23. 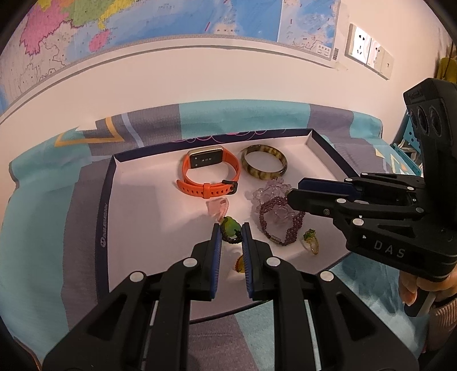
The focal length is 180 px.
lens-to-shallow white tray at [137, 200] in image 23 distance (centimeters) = 17.2
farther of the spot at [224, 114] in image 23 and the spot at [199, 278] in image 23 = spot at [224, 114] in image 23
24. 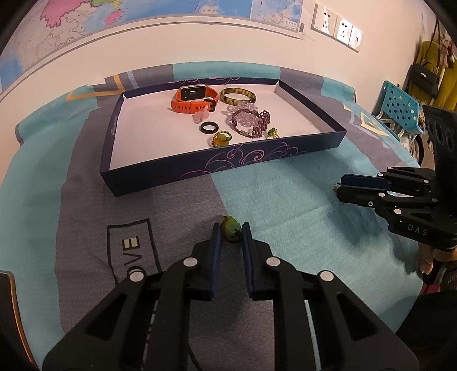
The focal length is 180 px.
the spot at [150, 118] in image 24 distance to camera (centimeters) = 21.4
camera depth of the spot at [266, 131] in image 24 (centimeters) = 22.2
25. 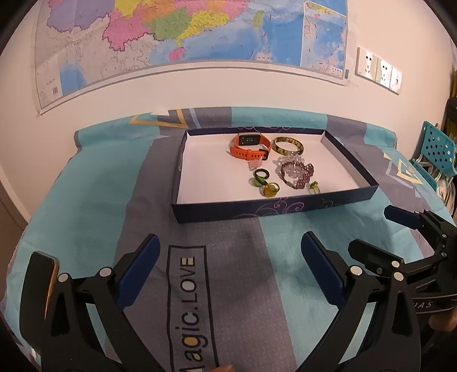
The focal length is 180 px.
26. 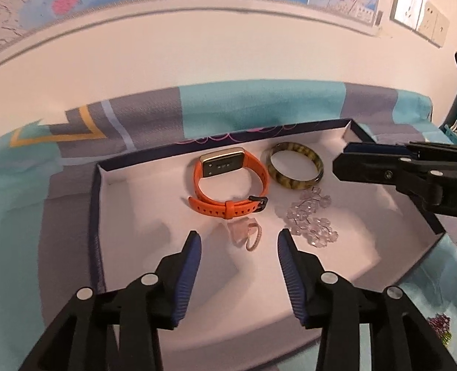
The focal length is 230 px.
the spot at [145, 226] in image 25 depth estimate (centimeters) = 18.5
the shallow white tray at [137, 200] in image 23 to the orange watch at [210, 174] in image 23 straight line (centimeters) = 9.0
